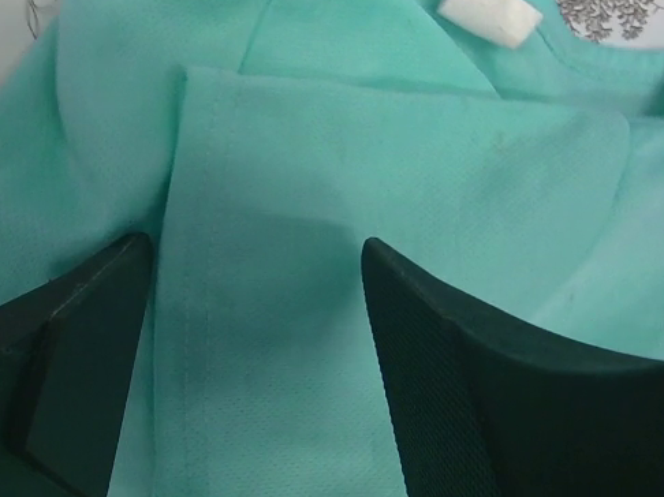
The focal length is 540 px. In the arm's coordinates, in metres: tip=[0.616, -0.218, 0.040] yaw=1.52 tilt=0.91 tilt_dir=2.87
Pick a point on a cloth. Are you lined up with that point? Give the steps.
Cloth: at (66, 164)
Where the gripper would land if it went straight down: (246, 245)
Error right in the picture ~ -0.050 m
Error up in the picture ~ 0.023 m
Picture right, in the arm's axes = (cos(yaw), sin(yaw)) = (cos(1.52), sin(1.52)) = (0.051, 0.999)
Picture up, in the arm's axes = (-sin(yaw), cos(yaw)) = (-0.999, 0.051)
Move = error right * picture right + error up * picture up = -0.050 * (0.051, 0.999) + 0.023 * (-0.999, 0.051) = (-0.026, -0.049) m
New position = tip + move = (0.616, -0.218) + (-0.026, -0.049) = (0.590, -0.267) m
Distance to move = sqrt((-0.026)**2 + (-0.049)**2) = 0.055 m
Lined up (within 0.02 m)? 0.055 >= 0.02, so no
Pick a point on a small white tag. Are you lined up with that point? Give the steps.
Small white tag: at (478, 4)
Where the gripper would land if it went straight down: (246, 245)
Error right in the picture ~ 0.072 m
Error up in the picture ~ 0.075 m
Picture right, in the arm's axes = (cos(yaw), sin(yaw)) = (cos(1.52), sin(1.52)) = (0.051, 0.999)
Picture up, in the arm's axes = (-sin(yaw), cos(yaw)) = (-0.999, 0.051)
Move = error right * picture right + error up * picture up = 0.072 * (0.051, 0.999) + 0.075 * (-0.999, 0.051) = (-0.071, 0.076) m
New position = tip + move = (0.616, -0.218) + (-0.071, 0.076) = (0.545, -0.142) m
Distance to move = sqrt((-0.071)**2 + 0.076**2) = 0.104 m
Lined up (within 0.02 m)? 0.104 >= 0.02, so no
